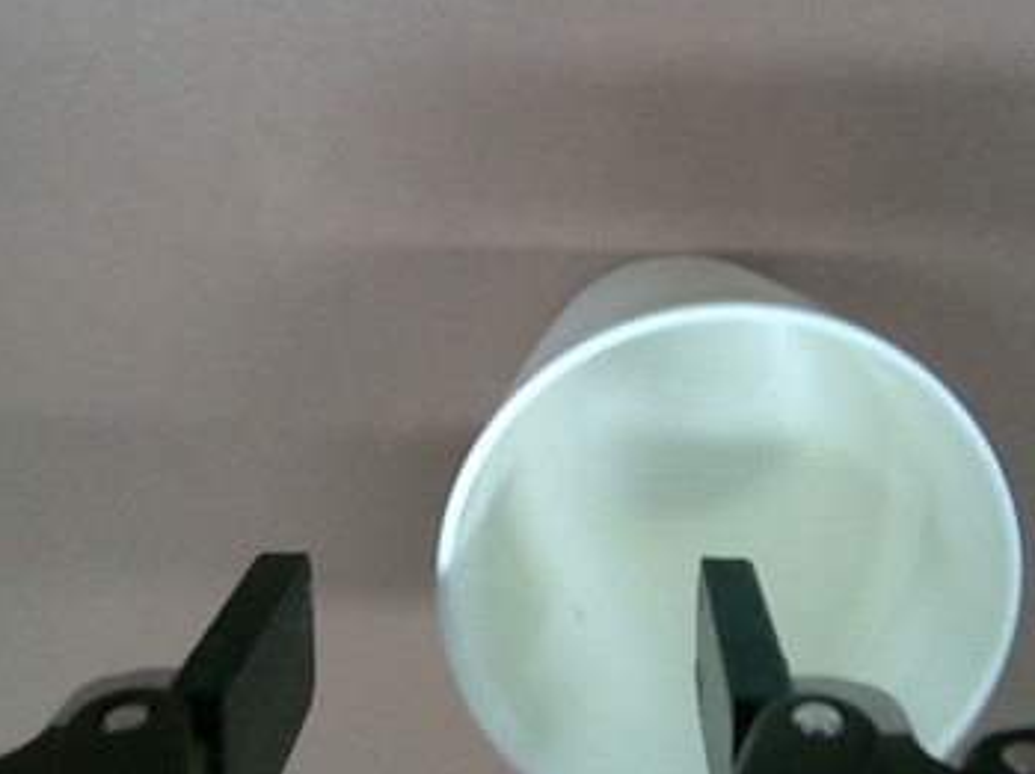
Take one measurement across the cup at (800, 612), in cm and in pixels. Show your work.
Real size ~ 7.6 cm
Opposite edges: (474, 443), (979, 706)
Size in pixels = sqrt((979 - 474)**2 + (706 - 443)**2) = 569 px
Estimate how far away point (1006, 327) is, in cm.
22.9
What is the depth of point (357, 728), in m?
0.244
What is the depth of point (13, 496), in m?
0.235
